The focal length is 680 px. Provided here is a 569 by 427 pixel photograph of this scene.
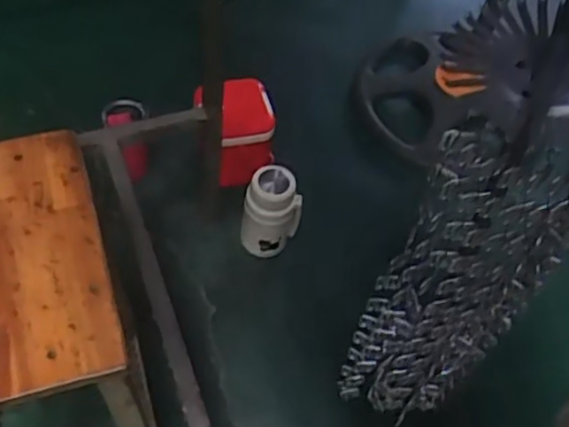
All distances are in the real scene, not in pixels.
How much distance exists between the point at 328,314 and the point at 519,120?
30.86 inches

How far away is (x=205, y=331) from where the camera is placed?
1291mm

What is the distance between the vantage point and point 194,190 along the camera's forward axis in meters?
1.407

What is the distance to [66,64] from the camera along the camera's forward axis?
1610 mm

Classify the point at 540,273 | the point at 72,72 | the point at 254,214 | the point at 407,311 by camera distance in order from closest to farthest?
the point at 540,273, the point at 407,311, the point at 254,214, the point at 72,72

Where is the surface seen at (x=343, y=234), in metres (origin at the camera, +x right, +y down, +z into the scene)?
(0.126, 0.044, 1.452)

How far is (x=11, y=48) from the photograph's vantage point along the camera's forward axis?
1.569 m

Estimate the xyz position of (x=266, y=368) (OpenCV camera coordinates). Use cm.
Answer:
(-3.3, 29.1, 128.0)

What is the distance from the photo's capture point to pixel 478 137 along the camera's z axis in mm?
655

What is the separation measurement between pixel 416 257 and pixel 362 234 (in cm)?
64.5

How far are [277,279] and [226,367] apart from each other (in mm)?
216

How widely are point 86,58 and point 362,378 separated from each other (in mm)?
1008

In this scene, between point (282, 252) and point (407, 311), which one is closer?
point (407, 311)

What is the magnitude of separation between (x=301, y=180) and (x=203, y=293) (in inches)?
13.16

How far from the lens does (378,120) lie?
1.635 meters

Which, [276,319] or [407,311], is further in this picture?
[276,319]

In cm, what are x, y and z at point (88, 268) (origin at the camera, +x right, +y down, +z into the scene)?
(-19.4, 5.5, 66.7)

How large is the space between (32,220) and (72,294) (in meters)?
0.095

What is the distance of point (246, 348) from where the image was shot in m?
1.293

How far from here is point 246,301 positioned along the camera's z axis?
1.343 meters

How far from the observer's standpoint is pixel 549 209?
0.676 m

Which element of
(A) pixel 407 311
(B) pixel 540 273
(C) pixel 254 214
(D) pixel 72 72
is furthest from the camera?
(D) pixel 72 72

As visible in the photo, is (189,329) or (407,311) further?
(189,329)
